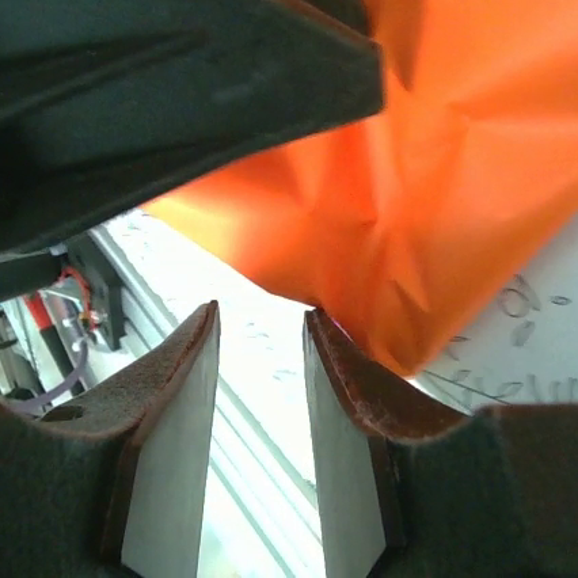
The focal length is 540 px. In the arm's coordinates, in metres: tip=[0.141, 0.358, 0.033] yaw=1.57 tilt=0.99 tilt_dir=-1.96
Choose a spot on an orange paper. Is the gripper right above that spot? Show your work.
Orange paper: pixel (539, 45)
Where the gripper would land: (278, 310)
Error right in the image ≈ 0.051 m
Error up in the image ≈ 0.078 m
Image right, in the arm's axes = (cos(yaw), sin(yaw)) = (cos(1.57), sin(1.57)) = (0.001, 1.000)
Image up, in the arm's axes = (-sin(yaw), cos(yaw)) = (-1.000, 0.001)
Move = error right · image right + error up · image up = 0.051 · (0.001, 1.000) + 0.078 · (-1.000, 0.001) = (-0.078, 0.051) m
Target = tip + move = (0.141, 0.358) + (-0.078, 0.051) = (0.063, 0.409) m
Length of the move = √((-0.078)² + 0.051²) = 0.093 m
Lined up (within 0.02 m)? 0.093 ≥ 0.02, so no
